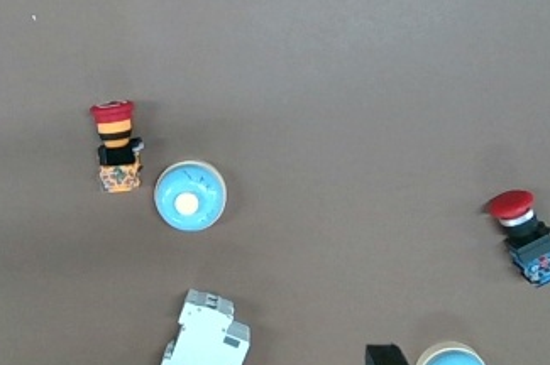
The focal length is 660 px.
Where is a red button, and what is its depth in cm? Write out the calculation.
Position in the image: (513, 203)
Edge pixels: (490, 215), (531, 195)
Size in pixels = √((531 − 490)² + (215 − 195)²) = 46 px
Actual size ≈ 3.8 cm
Depth = focal length × actual size ÷ size in pixels = 660 × 3.8 ÷ 46 = 54.5 cm
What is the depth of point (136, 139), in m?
0.581
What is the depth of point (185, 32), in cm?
58.4
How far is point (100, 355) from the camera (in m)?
0.621
